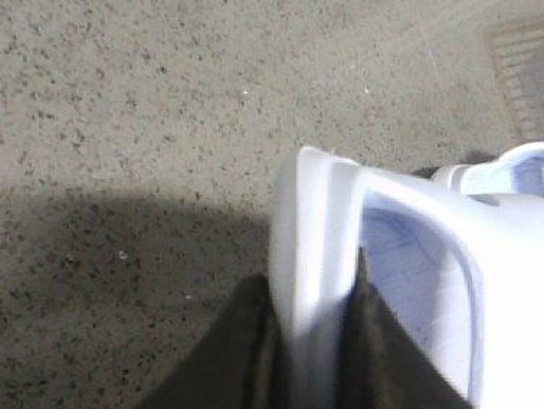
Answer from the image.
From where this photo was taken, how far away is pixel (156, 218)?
The depth is 26 cm.

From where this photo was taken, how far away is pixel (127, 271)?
The depth is 24 cm.

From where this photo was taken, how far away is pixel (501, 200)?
The depth is 20 cm.

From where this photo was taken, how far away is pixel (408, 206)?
The depth is 16 cm.

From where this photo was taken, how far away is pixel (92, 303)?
The depth is 23 cm.

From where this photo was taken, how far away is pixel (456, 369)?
The depth is 17 cm.

